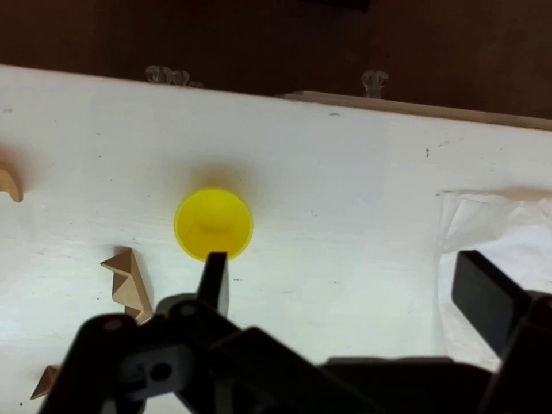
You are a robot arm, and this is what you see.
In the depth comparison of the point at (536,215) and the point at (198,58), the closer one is the point at (536,215).
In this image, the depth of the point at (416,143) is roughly 34.4cm.
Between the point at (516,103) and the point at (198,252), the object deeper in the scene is the point at (516,103).
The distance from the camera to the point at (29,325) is 36.1cm.
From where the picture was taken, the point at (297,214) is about 35.1cm away.
